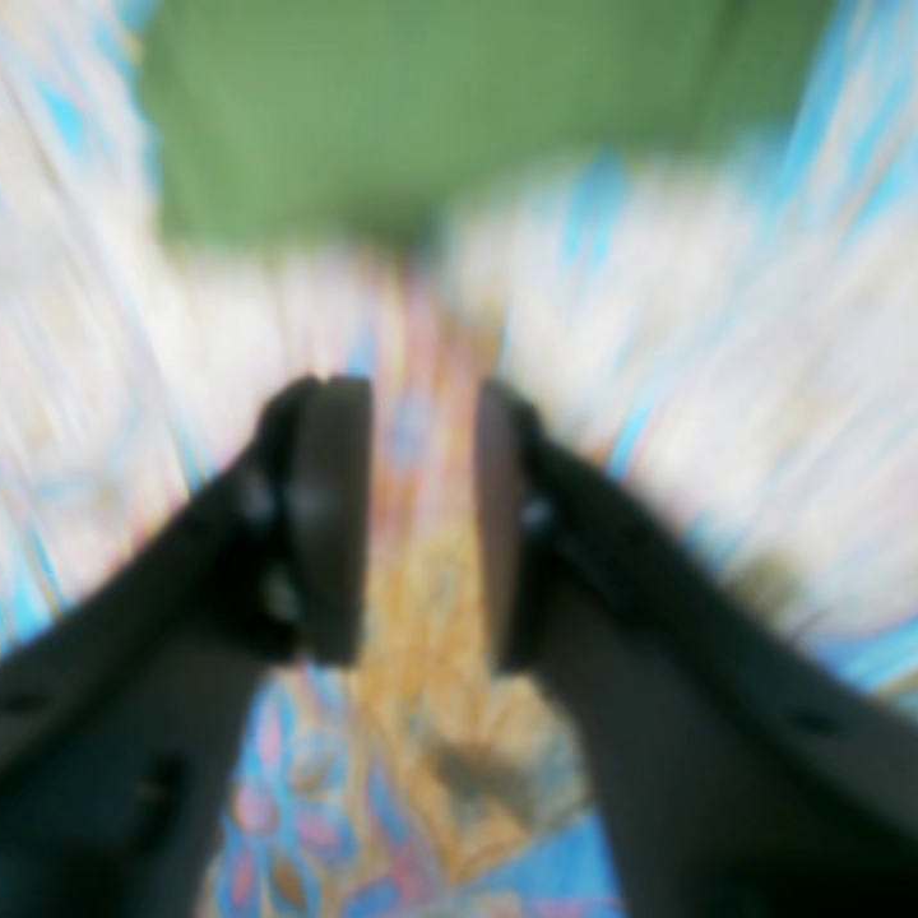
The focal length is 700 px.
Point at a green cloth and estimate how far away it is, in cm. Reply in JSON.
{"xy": [338, 110], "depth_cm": 25.7}
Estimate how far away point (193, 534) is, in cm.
8.3
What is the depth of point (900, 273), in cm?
19.9
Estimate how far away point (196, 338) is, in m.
0.265
